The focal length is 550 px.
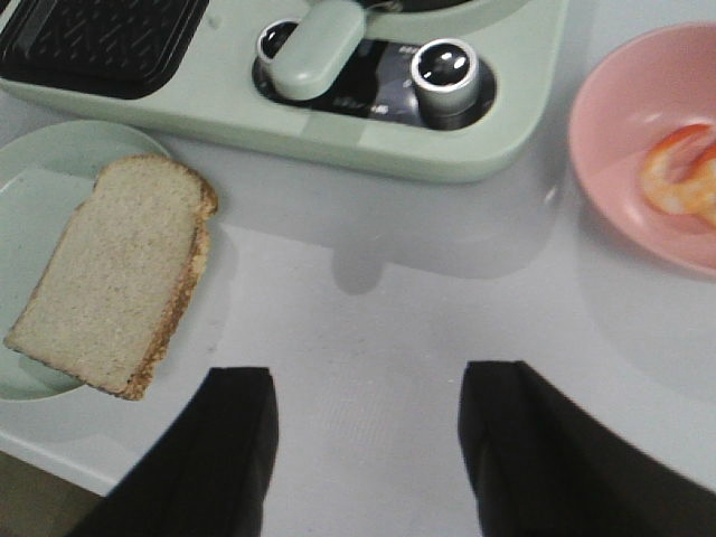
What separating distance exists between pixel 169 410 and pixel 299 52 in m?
0.21

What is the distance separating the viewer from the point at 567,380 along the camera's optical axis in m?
0.28

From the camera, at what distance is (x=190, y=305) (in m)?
0.34

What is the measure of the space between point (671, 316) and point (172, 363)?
0.897 feet

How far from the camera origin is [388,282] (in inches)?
12.51

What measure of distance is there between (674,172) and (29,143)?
39.8 centimetres

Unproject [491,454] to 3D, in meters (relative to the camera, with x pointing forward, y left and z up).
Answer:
(0.089, -0.022, -0.032)

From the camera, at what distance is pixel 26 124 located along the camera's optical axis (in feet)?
1.35

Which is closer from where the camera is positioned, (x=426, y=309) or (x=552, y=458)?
(x=552, y=458)

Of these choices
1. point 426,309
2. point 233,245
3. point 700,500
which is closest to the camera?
point 700,500

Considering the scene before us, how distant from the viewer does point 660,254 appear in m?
0.24

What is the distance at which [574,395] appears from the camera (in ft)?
0.91

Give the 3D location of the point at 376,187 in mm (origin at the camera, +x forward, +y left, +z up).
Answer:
(340, -13, 42)

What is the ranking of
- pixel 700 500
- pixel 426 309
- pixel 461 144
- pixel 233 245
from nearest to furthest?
pixel 700 500 < pixel 461 144 < pixel 426 309 < pixel 233 245

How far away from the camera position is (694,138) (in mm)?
291

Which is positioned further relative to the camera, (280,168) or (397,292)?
(280,168)

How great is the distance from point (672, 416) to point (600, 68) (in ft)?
0.56

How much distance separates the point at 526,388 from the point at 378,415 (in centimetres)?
20.3

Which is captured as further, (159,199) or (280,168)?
(280,168)

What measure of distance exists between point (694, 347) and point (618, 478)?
0.795ft

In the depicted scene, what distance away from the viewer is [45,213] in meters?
0.38

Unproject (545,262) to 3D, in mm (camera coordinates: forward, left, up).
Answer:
(305, -105, -4)

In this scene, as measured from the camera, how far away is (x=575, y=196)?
0.32 m
